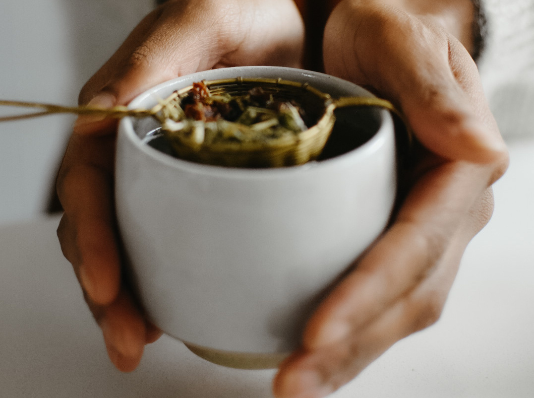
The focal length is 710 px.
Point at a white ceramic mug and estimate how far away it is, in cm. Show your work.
Position in the image: (245, 231)
Opposite edges: (134, 285), (393, 161)
Span in pixels = sqrt((393 - 134)**2 + (285 - 161)**2) = 287 px
Actual span ~ 8.9 cm
Distance from the camera = focal length * actual span / span in pixels = 710 * 8.9 / 287 = 22.0 cm
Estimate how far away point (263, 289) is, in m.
0.219
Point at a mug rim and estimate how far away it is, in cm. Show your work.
Position in the image: (242, 171)
Opposite edges: (118, 128), (391, 130)
Span in pixels = sqrt((391 - 118)**2 + (130 - 128)**2) = 273 px
Actual span ~ 8.4 cm
Distance from the camera = focal length * actual span / span in pixels = 710 * 8.4 / 273 = 21.8 cm
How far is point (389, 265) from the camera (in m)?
0.238
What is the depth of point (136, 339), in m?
0.259
